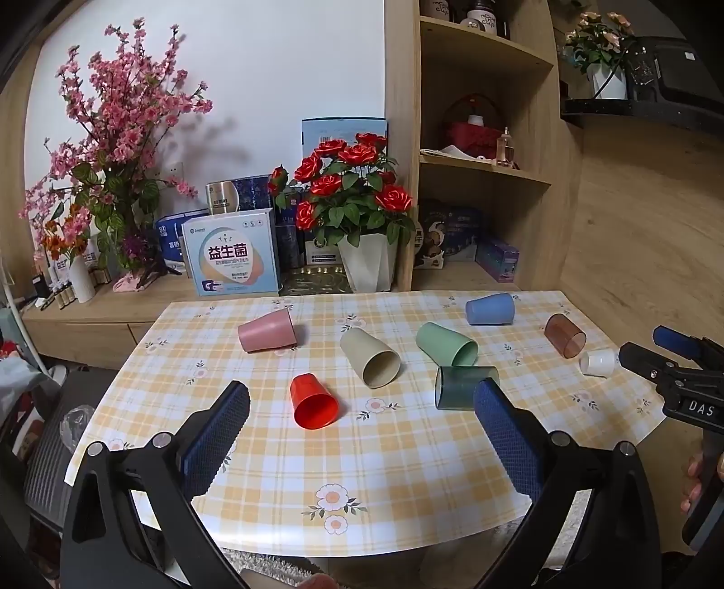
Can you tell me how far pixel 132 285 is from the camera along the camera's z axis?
0.817 meters

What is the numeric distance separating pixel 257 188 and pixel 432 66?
0.729m

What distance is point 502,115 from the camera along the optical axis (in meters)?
0.733

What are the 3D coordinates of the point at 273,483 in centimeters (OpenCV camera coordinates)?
(-10.9, 23.1, 28.8)

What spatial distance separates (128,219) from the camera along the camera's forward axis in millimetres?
757

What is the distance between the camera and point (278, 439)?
0.349m

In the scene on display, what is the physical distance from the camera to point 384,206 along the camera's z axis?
22.17 inches

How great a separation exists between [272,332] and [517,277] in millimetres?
781

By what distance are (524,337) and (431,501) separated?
0.437m

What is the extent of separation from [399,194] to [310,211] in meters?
0.201

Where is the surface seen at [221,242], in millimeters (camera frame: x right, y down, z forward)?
(-387, -165, 700)

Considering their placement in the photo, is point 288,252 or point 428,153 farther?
point 288,252

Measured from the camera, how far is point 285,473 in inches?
11.88

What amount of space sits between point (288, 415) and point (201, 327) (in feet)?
1.134

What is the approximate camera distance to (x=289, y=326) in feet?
1.639

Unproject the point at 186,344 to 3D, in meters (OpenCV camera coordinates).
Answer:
(-0.381, 0.095, 0.523)

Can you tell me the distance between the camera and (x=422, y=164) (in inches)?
34.74

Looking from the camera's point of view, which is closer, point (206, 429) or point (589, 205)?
point (206, 429)

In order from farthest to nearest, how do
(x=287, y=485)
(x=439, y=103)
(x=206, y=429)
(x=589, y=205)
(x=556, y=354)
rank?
(x=439, y=103) → (x=589, y=205) → (x=556, y=354) → (x=287, y=485) → (x=206, y=429)

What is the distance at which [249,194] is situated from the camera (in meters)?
0.749

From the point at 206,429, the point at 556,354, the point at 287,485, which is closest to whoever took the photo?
the point at 206,429

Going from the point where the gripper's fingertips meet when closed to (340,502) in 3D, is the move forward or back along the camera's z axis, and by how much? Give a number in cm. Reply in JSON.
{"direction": "forward", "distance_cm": 14.0}

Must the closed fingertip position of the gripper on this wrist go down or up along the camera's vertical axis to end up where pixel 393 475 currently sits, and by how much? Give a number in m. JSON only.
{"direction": "down", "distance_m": 0.187}

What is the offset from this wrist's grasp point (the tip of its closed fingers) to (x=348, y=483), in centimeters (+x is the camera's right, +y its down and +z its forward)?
(-1.4, 19.2, 16.5)

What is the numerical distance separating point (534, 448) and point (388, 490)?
291mm

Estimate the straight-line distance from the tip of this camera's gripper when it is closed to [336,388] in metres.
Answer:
0.333

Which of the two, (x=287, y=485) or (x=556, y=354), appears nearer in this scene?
(x=287, y=485)
